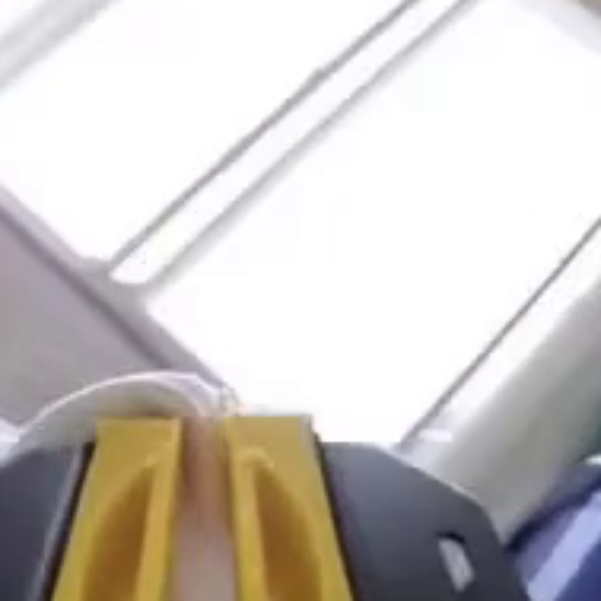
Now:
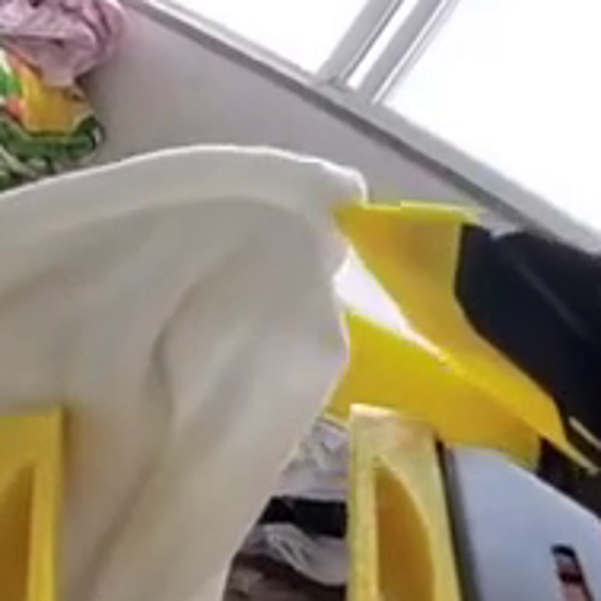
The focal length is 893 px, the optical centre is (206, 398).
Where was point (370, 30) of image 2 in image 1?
[154, 231]
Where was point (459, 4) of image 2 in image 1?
[243, 221]
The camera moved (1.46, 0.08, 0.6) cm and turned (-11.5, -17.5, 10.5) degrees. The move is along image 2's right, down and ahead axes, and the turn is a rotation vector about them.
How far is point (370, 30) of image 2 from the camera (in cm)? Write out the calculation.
Match in image 1: (154, 231)
Lens distortion: too large to triangulate
Depth ≈ 262.3 cm
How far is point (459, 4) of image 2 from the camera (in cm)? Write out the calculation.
Match in image 1: (243, 221)
Lens distortion: too large to triangulate
Depth ≈ 253.0 cm
